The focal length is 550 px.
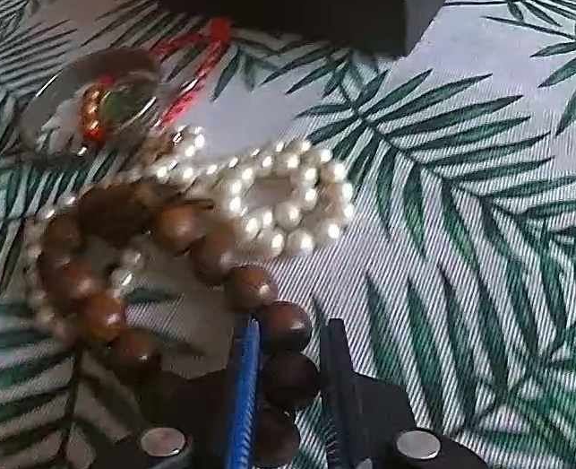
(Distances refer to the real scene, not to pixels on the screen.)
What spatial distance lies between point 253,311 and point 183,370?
24 mm

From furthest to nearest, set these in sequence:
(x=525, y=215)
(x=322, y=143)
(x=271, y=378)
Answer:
(x=322, y=143), (x=525, y=215), (x=271, y=378)

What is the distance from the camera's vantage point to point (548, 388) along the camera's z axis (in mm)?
118

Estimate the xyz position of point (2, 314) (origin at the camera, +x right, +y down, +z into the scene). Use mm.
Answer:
(-89, 26, 156)

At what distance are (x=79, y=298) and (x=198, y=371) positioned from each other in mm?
38

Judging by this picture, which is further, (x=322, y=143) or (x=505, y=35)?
(x=505, y=35)

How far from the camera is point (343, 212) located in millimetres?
151

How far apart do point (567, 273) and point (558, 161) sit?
41 millimetres

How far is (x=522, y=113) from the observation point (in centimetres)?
17.1

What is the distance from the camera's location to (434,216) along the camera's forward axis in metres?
0.153

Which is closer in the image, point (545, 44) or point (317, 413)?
point (317, 413)

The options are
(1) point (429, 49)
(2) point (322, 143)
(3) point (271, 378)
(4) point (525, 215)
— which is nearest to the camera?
(3) point (271, 378)

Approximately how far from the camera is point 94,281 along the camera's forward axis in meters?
0.146

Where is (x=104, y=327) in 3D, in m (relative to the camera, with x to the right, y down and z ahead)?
(-0.048, 0.025, 0.138)

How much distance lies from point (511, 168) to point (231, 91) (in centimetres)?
10.4

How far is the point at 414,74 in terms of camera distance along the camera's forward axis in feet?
0.622

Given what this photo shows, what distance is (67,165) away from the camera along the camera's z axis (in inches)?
7.49

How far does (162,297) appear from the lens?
0.495ft

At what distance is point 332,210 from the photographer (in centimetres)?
15.3

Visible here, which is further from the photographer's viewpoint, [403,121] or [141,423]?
[403,121]

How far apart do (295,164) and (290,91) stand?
43mm

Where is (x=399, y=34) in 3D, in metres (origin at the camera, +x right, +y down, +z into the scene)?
(0.040, -0.071, 0.186)

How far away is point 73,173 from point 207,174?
0.196 feet
